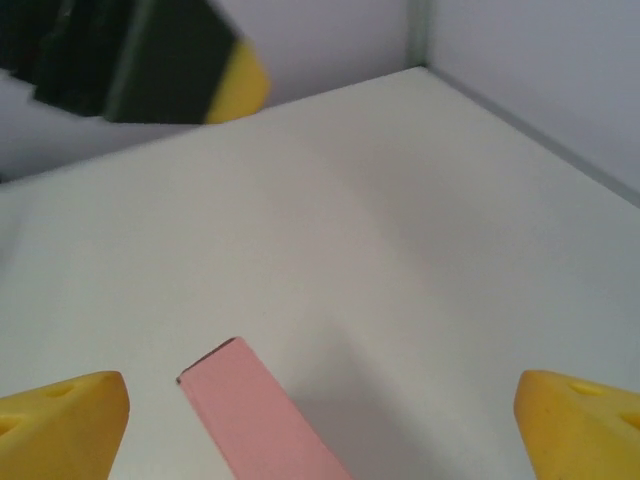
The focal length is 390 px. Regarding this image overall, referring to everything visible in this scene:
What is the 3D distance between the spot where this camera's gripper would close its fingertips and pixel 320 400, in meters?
0.22

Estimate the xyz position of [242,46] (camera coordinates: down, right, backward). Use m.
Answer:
(-0.075, -0.031, -0.150)

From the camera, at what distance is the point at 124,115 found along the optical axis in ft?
0.46

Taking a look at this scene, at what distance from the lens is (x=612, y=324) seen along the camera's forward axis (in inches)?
12.16

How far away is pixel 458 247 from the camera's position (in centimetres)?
38.6

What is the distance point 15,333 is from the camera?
0.38 meters

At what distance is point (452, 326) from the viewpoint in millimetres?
327

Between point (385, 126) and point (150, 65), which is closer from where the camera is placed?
point (150, 65)

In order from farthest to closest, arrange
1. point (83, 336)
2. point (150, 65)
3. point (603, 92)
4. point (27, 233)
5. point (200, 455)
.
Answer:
point (27, 233)
point (603, 92)
point (83, 336)
point (200, 455)
point (150, 65)

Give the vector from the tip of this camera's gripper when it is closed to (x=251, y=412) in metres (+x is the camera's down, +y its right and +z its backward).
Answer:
(0.049, -0.035, -0.096)

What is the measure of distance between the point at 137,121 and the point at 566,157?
481 mm

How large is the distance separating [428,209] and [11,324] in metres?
0.45

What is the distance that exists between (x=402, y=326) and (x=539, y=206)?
209 mm

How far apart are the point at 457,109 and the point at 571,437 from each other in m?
0.56

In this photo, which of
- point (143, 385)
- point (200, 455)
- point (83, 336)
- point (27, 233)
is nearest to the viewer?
point (200, 455)

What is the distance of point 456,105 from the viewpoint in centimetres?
57.7

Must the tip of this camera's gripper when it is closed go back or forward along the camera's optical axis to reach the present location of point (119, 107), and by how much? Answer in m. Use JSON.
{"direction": "forward", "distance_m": 0.044}

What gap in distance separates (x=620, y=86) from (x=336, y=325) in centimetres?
40.0

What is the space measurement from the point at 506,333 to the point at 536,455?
0.25m

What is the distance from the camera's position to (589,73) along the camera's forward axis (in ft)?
1.46

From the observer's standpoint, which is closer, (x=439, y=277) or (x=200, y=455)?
(x=200, y=455)

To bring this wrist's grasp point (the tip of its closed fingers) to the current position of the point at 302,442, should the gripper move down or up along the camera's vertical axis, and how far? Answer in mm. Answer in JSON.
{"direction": "down", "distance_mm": 58}

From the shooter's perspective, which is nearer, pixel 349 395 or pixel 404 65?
pixel 349 395

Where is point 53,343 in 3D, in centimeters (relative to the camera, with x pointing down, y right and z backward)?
(9.7, -25.0, -36.0)

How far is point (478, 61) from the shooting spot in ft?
2.00

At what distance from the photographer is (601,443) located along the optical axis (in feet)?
0.22

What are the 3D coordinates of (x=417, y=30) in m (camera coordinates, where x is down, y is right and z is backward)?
(-0.364, 0.167, -0.674)
